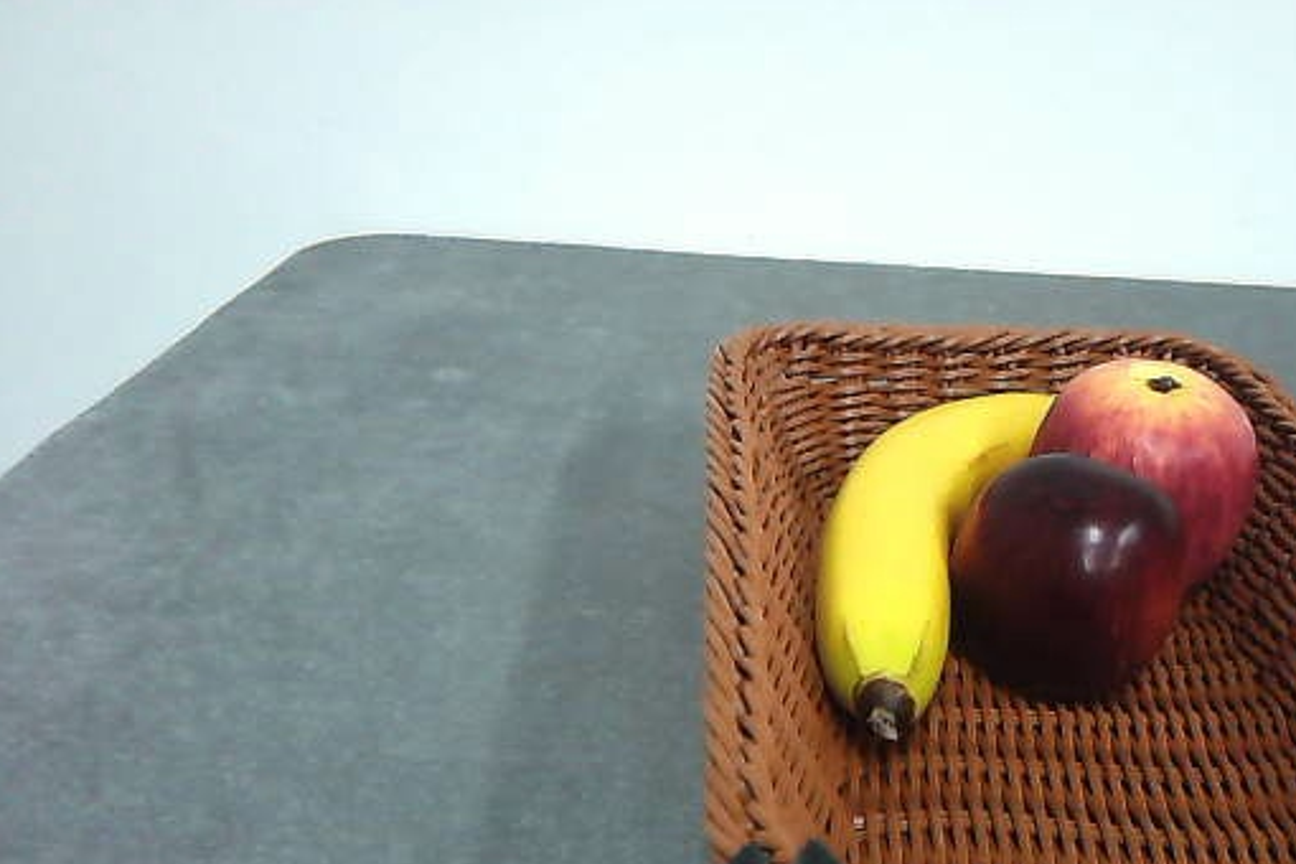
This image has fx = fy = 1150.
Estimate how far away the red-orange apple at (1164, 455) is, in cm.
34.9
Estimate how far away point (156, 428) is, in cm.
47.1
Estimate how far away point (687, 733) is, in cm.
32.5
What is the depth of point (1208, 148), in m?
0.670
